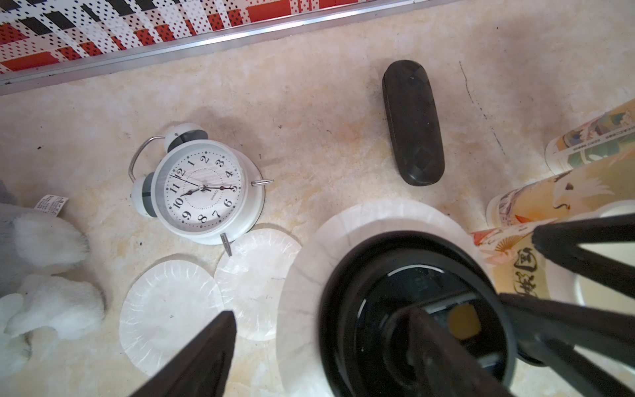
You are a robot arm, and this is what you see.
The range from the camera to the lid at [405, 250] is 10 cm.
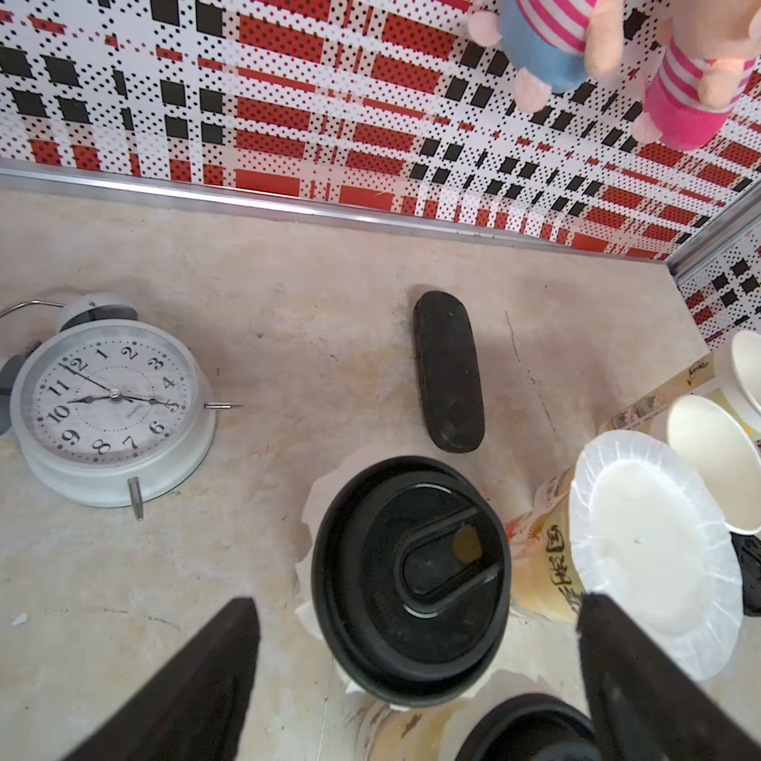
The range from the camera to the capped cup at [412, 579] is 17 cm.
